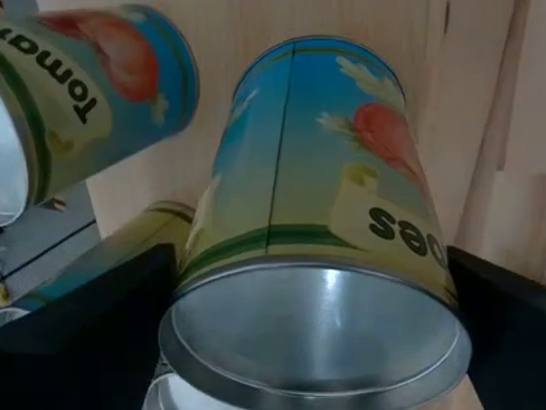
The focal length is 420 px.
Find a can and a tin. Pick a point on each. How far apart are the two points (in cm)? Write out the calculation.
Can: pixel (22, 100), depth: about 11.8 cm
Tin: pixel (161, 224), depth: about 22.0 cm
Difference in the image plane: about 4.3 cm
Depth difference = 22.0 - 11.8 = 10.2 cm
Total distance = sqrt(difference in the image plane^2 + depth difference^2) = sqrt(4.3^2 + 10.2^2) = 11.1 cm
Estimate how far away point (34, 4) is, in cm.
146.9
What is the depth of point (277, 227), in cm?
8.1
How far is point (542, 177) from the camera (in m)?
0.30
